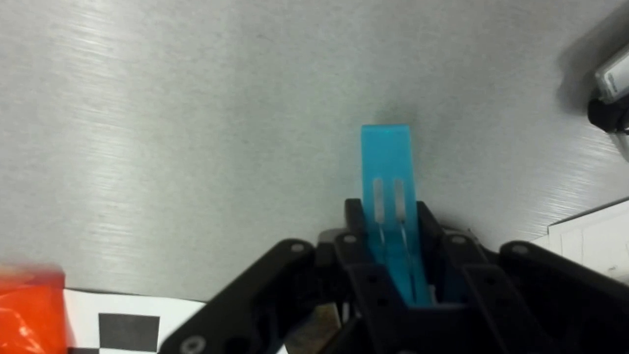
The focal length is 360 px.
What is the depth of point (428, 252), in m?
0.136
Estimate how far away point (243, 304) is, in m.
0.094
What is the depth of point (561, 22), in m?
0.185
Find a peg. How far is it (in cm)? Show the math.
Location: (386, 157)
Edges: (365, 219), (417, 213)
Size in the image = √((417 − 365)² + (219 − 213)²) = 52 px
True size ≈ 2.2 cm
Depth = focal length × true size ÷ size in the image = 360 × 2.2 ÷ 52 = 15.2 cm
